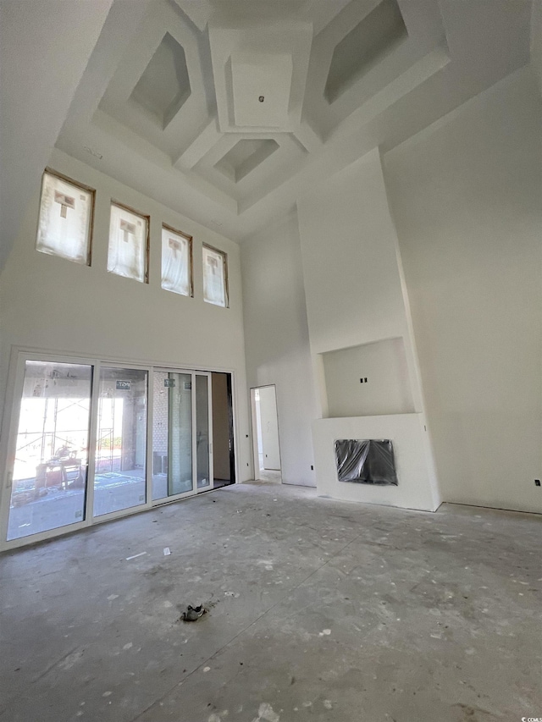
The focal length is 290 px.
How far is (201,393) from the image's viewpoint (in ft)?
20.0

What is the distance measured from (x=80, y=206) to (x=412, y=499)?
7042 mm

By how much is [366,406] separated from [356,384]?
1.38 feet

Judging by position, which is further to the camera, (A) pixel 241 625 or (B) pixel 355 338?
(B) pixel 355 338

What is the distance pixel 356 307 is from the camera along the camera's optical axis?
509cm

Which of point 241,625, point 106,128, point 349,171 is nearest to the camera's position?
point 241,625

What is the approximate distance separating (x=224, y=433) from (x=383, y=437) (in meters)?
3.86

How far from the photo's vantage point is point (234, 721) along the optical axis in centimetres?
129

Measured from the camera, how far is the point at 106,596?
2.37 metres

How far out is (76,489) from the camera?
13.5 feet

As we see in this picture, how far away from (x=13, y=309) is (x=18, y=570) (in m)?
3.08

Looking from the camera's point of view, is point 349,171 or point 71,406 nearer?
point 71,406

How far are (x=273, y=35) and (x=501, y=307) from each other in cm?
479

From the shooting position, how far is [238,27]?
148 inches

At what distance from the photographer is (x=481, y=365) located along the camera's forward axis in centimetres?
423

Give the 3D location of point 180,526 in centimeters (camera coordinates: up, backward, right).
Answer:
(-221, -388, -120)

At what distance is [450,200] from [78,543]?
23.6ft

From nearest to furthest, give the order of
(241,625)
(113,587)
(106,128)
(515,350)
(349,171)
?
(241,625) → (113,587) → (515,350) → (106,128) → (349,171)

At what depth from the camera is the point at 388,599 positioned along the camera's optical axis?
210cm

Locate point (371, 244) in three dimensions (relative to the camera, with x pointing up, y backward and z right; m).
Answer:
(2.02, -5.05, 1.73)

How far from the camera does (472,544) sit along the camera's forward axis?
291 cm

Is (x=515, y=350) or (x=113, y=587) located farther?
(x=515, y=350)

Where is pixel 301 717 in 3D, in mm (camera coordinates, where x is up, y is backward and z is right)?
(-1579, -1294, 137)
